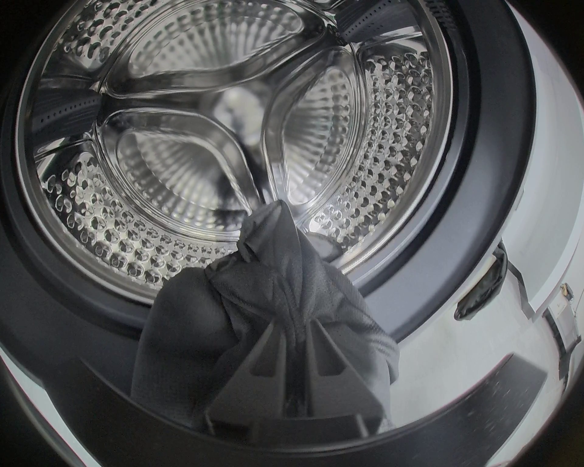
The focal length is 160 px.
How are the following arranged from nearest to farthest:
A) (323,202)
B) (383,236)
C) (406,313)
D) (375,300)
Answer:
(406,313)
(375,300)
(383,236)
(323,202)

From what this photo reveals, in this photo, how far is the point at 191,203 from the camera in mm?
271

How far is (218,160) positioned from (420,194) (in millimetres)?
284

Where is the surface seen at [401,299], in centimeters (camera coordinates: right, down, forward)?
(8.7, 5.3, 10.4)

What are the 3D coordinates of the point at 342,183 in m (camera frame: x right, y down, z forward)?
(0.112, -0.112, 0.336)

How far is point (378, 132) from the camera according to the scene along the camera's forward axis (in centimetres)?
24.0

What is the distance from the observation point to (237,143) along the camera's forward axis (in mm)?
220

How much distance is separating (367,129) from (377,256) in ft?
0.891

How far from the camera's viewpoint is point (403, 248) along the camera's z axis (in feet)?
0.408

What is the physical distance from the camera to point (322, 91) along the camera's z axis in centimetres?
23.2

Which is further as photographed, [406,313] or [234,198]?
[234,198]

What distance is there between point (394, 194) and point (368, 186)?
0.194ft

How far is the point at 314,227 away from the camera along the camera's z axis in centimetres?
35.2

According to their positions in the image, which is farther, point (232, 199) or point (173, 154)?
point (232, 199)

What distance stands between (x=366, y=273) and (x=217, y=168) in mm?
275

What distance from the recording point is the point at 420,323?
84mm

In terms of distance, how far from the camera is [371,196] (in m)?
0.264
